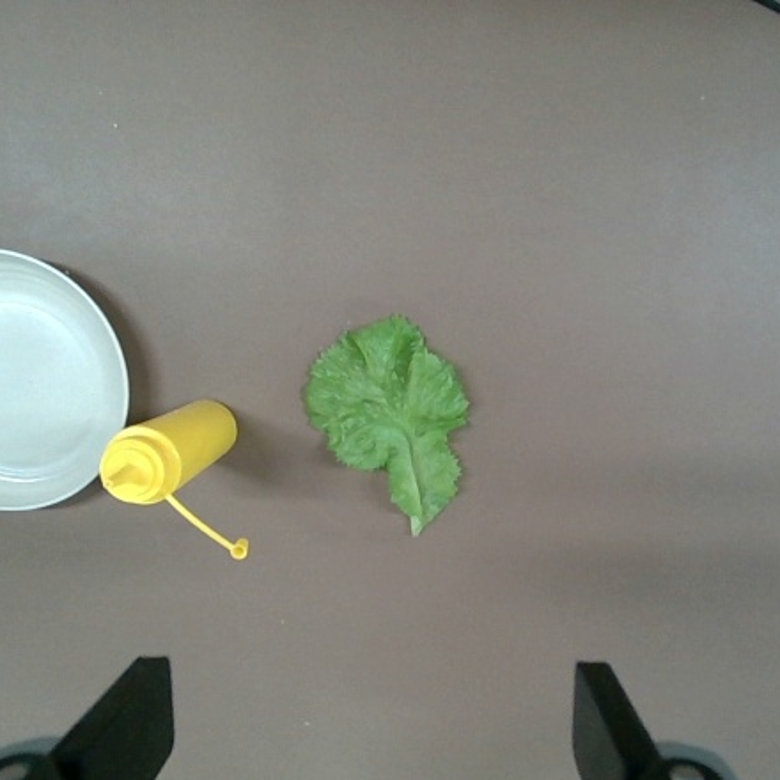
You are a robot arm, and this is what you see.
Which side would I find the yellow squeeze bottle on relative to my fingers, left or right?
1) left 2) right

1) left

Range to the lettuce leaf?
1) 30.7 cm 2) 17.9 cm 3) 52.6 cm

3) 52.6 cm

how far away is the yellow squeeze bottle from the camera in this shot
1) 40.2 cm 2) 137.2 cm 3) 74.3 cm

1) 40.2 cm

